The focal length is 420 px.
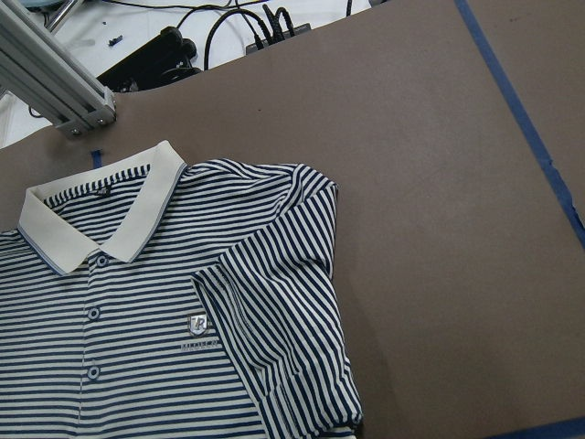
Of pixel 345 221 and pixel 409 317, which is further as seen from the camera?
pixel 345 221

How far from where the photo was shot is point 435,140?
36.0 centimetres

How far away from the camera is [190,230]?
1.256 feet

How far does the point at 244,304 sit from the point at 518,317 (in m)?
0.198

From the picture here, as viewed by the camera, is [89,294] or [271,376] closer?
[271,376]

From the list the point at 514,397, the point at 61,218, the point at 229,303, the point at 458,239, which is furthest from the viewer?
the point at 61,218

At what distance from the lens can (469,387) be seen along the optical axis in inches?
11.18

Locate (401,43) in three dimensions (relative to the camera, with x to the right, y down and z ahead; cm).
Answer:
(10.4, -16.9, 40.9)

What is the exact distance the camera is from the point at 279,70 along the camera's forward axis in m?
0.436

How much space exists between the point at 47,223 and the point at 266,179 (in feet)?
0.752

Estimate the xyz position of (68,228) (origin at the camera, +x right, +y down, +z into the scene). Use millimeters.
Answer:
(-223, 10, 417)

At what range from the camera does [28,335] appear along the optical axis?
390 millimetres

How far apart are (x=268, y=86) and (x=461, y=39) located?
18.8 cm

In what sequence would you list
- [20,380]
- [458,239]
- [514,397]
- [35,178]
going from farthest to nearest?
[35,178] → [20,380] → [458,239] → [514,397]

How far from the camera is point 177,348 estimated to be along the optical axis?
0.346 meters

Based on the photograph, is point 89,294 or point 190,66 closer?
point 89,294

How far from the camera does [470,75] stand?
37.5cm

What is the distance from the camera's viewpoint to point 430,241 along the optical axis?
32.8cm

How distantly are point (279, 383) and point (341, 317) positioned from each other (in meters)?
0.067

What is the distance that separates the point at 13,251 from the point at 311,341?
337 mm

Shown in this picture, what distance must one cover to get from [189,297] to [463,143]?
266mm

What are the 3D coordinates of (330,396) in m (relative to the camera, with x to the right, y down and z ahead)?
(0.024, 0.118, 0.281)

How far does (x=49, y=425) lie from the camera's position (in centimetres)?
34.7
